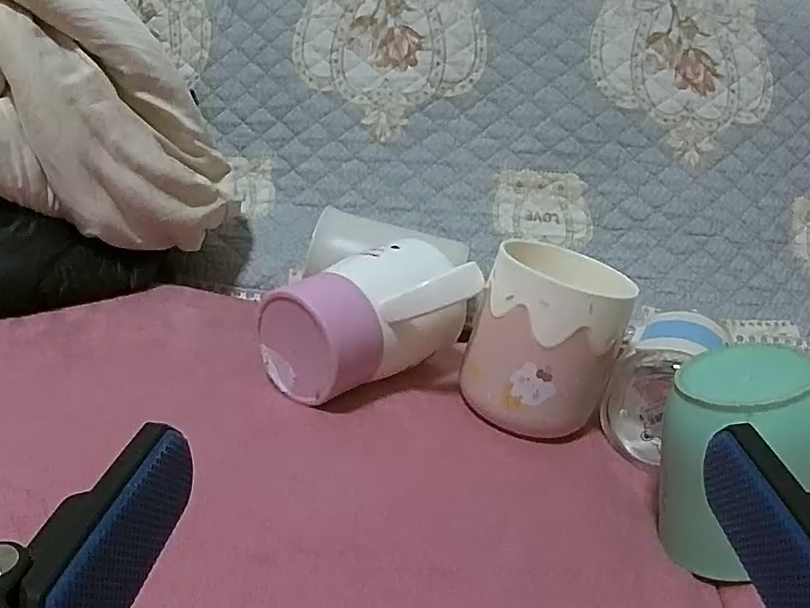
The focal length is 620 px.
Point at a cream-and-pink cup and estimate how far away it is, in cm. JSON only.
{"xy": [552, 322], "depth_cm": 30.7}
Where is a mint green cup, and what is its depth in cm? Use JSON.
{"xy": [776, 389], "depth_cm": 23.7}
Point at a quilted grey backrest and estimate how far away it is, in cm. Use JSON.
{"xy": [792, 167], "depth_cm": 54.3}
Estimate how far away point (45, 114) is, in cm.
34.4
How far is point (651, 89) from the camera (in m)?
0.56
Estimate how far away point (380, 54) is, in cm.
57.9
